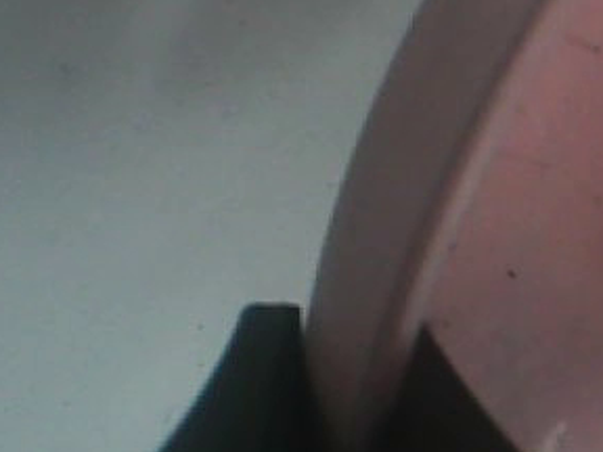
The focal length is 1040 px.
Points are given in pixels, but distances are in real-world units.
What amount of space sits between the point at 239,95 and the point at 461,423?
0.132m

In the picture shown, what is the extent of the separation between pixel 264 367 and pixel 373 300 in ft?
0.045

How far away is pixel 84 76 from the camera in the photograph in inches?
7.68

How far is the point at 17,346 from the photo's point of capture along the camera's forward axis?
0.213 meters

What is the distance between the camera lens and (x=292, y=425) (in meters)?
0.097

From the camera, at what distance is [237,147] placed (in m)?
0.217

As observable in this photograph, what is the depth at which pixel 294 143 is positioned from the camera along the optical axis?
0.736ft

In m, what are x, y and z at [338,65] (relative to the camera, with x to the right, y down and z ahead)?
(0.008, -0.034, 0.222)

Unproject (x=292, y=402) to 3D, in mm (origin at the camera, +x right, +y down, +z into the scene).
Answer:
(-1, 16, 98)

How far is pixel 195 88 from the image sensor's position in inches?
8.15

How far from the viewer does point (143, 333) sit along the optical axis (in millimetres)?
226

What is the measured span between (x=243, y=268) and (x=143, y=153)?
0.038m

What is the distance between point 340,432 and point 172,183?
124mm

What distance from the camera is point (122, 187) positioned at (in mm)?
209

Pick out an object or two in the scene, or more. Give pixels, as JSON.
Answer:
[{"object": "pink plate", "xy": [595, 275]}]
